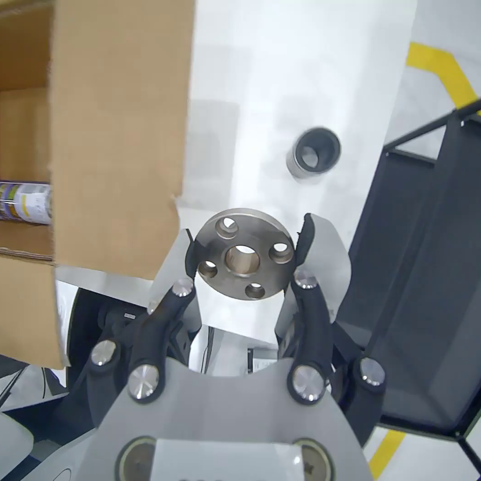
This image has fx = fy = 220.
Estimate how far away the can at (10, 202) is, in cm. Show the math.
Physical span ≈ 5.6 cm
Opposite edges: (10, 220), (12, 182)
Span in pixels = √((12 - 10)² + (220 - 182)²) = 38 px
Depth = focal length × physical span / span in pixels = 220 × 5.6 / 38 = 32.4 cm
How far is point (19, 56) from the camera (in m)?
0.238
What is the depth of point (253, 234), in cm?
10.9
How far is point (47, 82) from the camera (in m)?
0.308
